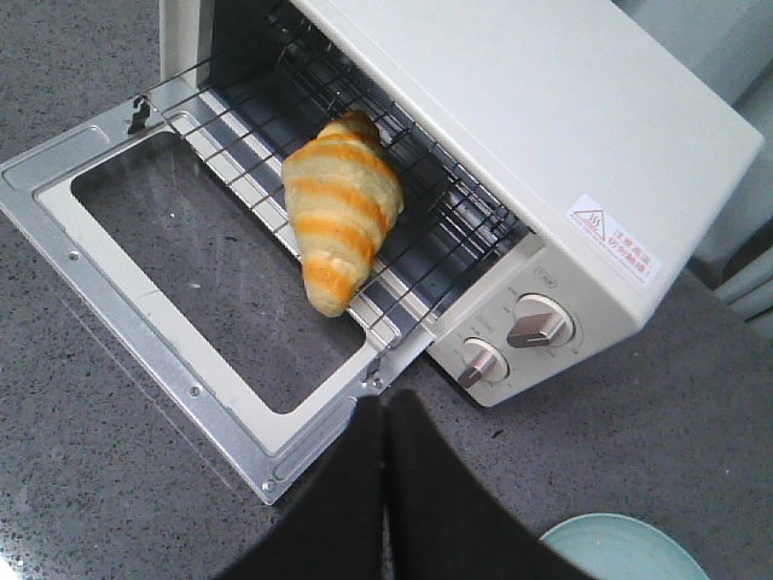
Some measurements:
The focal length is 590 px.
Q1. Starting from the centre of the picture, which direction leads away from the rack seen at x=245, y=117, left or right?
A1. right

Q2. The rack seen at x=245, y=117 gets reached by a sideways scan starting at the image centre if the scan goes which way, left or right?
A2. left

